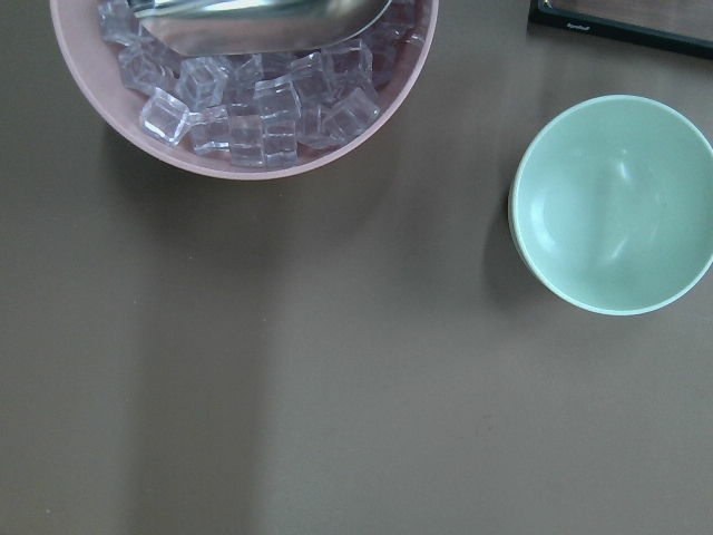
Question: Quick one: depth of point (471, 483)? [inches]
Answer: 14.6 in

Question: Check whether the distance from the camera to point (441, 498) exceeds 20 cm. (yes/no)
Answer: Yes

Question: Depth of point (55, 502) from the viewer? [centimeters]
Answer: 35.6 cm

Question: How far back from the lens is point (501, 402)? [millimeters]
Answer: 371 mm

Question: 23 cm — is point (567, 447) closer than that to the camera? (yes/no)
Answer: No

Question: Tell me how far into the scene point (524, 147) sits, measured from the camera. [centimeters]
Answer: 37.1 cm

